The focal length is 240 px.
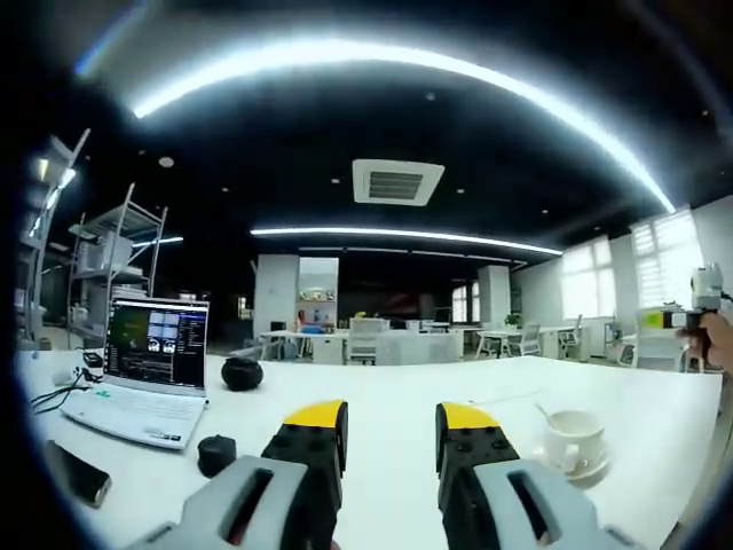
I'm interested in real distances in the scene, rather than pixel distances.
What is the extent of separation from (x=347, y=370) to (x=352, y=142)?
6.739ft

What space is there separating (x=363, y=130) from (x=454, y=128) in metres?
0.825

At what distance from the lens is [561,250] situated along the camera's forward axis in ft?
15.029

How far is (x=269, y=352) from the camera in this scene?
357.8 cm

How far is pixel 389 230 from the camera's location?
13.338 feet

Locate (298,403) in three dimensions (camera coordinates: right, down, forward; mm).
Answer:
(-223, 280, 545)

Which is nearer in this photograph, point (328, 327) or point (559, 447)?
point (559, 447)

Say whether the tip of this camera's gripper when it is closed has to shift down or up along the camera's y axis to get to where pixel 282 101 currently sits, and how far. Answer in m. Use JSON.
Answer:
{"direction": "up", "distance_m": 1.640}

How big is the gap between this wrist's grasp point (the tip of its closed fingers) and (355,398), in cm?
56.4

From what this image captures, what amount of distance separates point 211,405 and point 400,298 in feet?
16.585

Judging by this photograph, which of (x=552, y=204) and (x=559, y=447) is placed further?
(x=552, y=204)

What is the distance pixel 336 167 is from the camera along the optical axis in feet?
7.825

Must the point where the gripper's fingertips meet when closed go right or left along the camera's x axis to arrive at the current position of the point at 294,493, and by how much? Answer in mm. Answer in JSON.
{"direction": "left", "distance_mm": 22}

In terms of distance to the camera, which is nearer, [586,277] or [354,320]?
[354,320]

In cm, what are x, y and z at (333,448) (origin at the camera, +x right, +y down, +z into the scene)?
(-1.8, 5.3, 7.0)

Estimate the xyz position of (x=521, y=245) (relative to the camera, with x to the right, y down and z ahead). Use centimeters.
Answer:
(287.4, -102.2, 448.7)

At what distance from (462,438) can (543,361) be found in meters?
1.240

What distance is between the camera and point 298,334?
11.004 ft

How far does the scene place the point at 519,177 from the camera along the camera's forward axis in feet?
7.681

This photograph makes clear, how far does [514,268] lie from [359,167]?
550.7 centimetres

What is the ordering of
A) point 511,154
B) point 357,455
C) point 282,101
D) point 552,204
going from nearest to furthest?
1. point 357,455
2. point 282,101
3. point 511,154
4. point 552,204

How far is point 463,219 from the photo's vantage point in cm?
359.4

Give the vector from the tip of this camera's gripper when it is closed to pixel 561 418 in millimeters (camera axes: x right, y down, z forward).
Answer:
(273, 141, 138)

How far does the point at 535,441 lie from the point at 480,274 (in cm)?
609.0

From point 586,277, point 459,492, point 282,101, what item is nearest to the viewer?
point 459,492

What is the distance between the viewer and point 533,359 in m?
1.106

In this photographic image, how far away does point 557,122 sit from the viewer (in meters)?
1.363
